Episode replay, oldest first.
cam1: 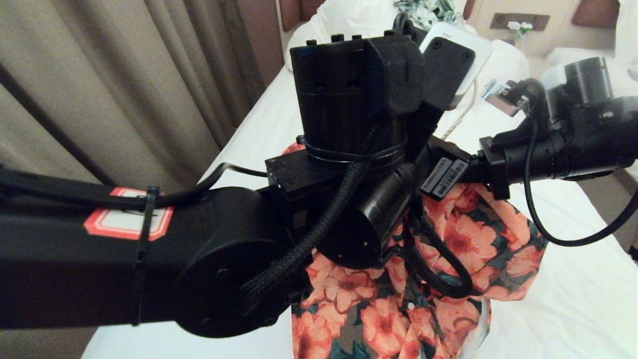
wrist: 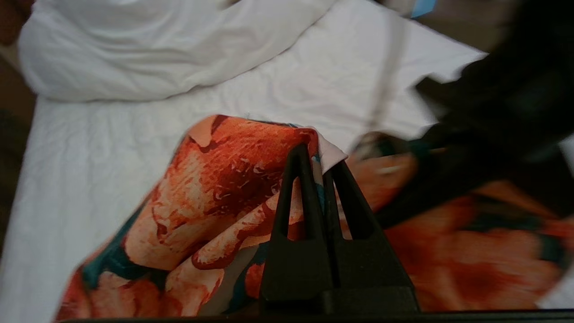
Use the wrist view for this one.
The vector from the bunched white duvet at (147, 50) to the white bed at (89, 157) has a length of three hundred thirty millimetres.
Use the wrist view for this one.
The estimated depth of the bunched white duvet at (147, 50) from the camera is eight hundred four millimetres.
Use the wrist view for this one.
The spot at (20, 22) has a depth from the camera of one thousand one hundred eighty-eight millimetres.
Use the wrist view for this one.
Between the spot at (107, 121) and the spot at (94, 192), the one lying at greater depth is the spot at (107, 121).
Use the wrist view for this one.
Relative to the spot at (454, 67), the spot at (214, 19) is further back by one hundred twelve millimetres.
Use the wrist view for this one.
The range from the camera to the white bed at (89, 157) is seven hundred seventy-five millimetres.
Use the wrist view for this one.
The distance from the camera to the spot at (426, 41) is seven hundred fifty-two millimetres.
